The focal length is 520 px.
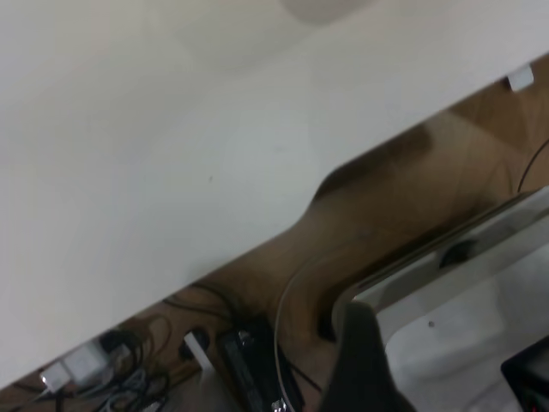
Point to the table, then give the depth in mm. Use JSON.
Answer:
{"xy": [171, 154], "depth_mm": 425}

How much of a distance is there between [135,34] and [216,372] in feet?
3.235

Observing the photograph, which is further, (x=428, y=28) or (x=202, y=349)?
(x=202, y=349)

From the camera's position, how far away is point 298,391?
1.282 metres

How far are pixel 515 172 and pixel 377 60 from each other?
3.387 ft

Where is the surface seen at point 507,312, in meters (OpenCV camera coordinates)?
(0.391, 0.172, 0.914)

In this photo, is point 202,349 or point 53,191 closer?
point 53,191

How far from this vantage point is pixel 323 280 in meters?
1.298

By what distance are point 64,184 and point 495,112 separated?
1173mm

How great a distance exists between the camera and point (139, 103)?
426 millimetres

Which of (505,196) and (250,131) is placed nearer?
(250,131)

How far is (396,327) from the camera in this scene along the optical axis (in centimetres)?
93.3

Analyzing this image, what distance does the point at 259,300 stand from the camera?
1285mm

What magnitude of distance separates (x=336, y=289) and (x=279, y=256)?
0.165 metres

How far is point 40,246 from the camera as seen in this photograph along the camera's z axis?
417 mm

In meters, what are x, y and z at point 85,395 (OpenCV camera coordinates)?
(-0.443, 0.417, 1.208)

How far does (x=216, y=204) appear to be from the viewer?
424 millimetres

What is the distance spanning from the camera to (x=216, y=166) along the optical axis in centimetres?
42.6
